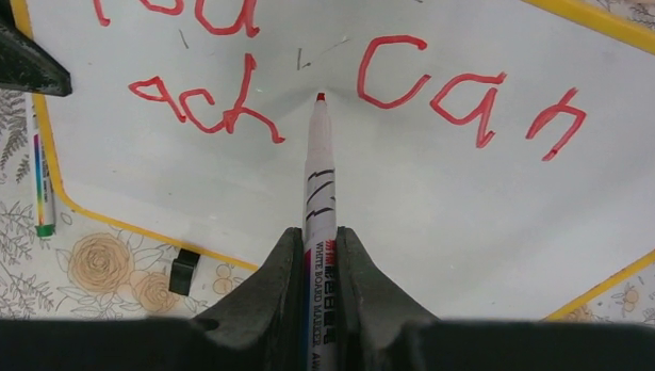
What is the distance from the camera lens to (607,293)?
13.48 inches

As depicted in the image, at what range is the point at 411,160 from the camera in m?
0.202

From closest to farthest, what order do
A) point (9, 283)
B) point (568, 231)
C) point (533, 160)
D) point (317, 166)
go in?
point (317, 166) < point (533, 160) < point (568, 231) < point (9, 283)

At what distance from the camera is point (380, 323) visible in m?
0.075

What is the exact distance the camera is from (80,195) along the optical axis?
25.7cm

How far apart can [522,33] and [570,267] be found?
13.9 centimetres

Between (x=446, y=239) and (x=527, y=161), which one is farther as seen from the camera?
(x=446, y=239)

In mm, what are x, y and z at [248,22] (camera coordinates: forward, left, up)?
(166, 29, 59)

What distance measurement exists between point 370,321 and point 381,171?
0.450 feet

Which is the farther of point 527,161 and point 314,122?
point 527,161

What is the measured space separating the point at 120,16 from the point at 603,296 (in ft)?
1.184

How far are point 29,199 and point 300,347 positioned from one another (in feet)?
0.859

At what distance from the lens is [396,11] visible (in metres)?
0.155

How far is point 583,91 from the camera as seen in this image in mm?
166

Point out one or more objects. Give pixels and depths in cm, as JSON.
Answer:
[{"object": "marker", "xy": [317, 166], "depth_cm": 14.7}]

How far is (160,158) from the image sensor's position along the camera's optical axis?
0.225 m

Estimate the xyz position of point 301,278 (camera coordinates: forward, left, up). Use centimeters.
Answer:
(11.3, 0.6, -2.3)

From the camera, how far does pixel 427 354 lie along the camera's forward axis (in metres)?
0.034
